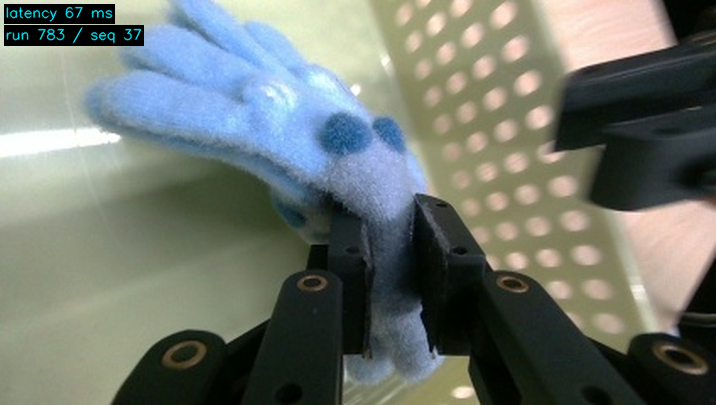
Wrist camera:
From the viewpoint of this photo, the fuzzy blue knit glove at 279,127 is 8 centimeters away.
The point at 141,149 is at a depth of 13 centimeters.
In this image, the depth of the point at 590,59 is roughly 35 centimeters.
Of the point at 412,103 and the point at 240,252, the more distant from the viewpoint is the point at 412,103.
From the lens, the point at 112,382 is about 12 centimeters away.
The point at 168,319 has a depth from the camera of 13 centimeters.
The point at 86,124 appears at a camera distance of 13 centimeters.
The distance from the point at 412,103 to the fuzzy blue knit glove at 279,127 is 13 centimeters.
